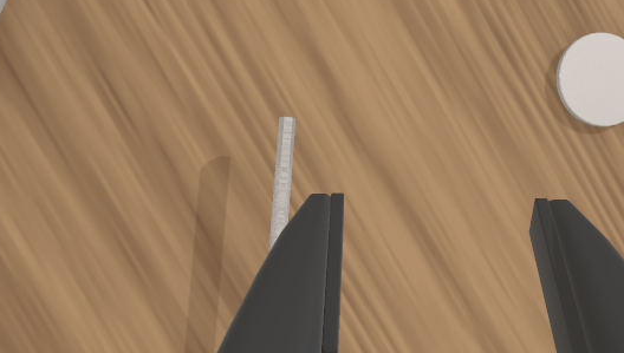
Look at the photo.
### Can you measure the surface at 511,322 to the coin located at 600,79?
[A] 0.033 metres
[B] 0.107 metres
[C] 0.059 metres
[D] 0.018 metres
C

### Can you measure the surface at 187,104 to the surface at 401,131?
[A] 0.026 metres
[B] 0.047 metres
B

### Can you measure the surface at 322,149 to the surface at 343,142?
0.005 metres

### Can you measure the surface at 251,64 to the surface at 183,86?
0.015 metres

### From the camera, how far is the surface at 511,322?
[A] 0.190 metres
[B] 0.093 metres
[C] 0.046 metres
A

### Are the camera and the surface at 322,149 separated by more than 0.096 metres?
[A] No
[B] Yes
B

